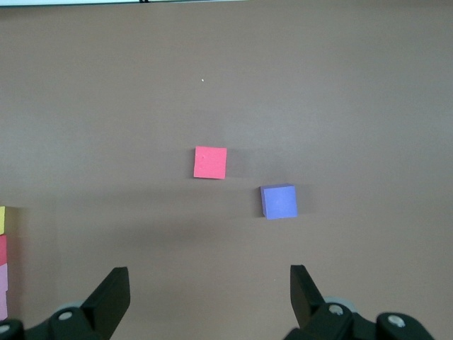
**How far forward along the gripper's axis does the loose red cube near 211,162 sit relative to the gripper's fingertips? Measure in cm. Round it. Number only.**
36

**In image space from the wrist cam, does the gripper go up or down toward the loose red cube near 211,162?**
up

